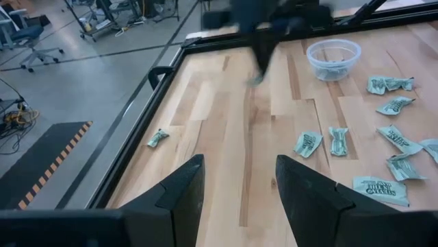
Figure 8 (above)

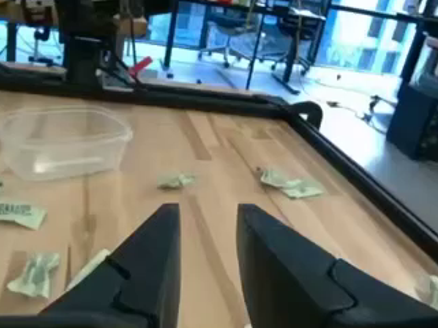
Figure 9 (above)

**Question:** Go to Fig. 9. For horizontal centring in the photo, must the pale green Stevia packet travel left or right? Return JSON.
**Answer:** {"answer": "right"}

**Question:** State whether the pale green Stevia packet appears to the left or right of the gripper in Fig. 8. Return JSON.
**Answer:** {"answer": "right"}

